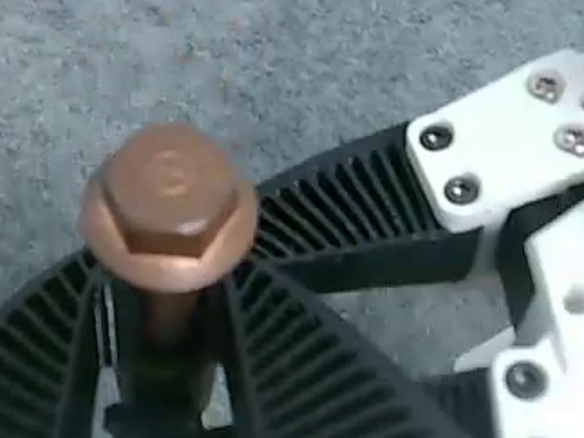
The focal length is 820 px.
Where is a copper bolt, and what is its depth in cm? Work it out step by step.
Position in the image: (170, 210)
Edges: (115, 152), (218, 281)
Apparent size = sqrt((218 - 115)**2 + (281 - 152)**2) = 165 px
Actual size ~ 2.0 cm
Distance from the camera = focal length * actual size / apparent size = 820 * 2.0 / 165 = 9.9 cm
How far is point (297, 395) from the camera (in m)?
0.089
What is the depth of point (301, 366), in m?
0.093
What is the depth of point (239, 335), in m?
0.101
